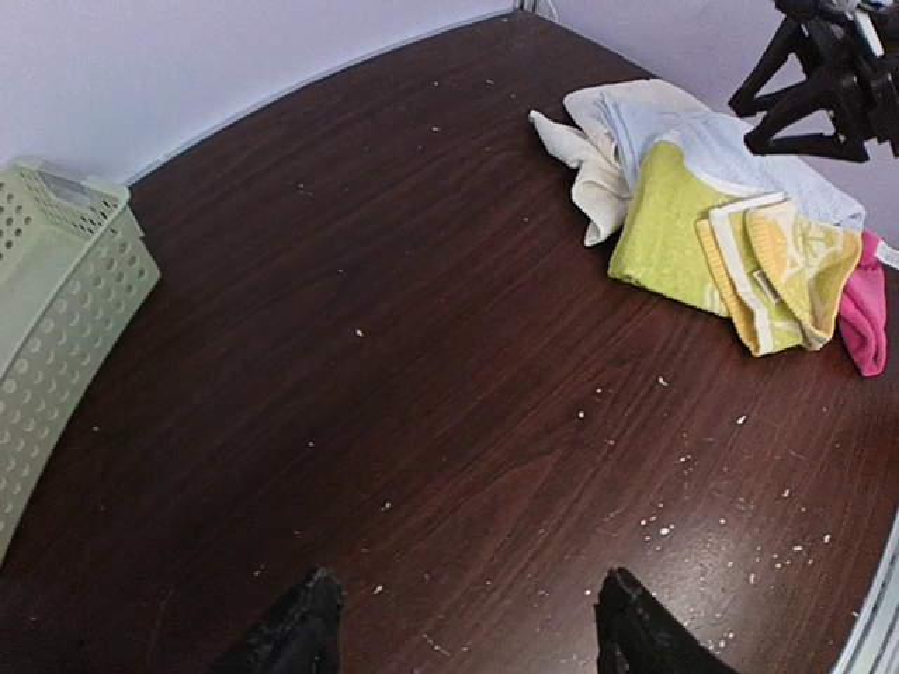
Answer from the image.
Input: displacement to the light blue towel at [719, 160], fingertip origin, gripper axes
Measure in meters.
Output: 0.238 to the right, 0.096 up and 0.354 forward
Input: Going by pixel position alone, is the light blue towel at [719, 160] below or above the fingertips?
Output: above
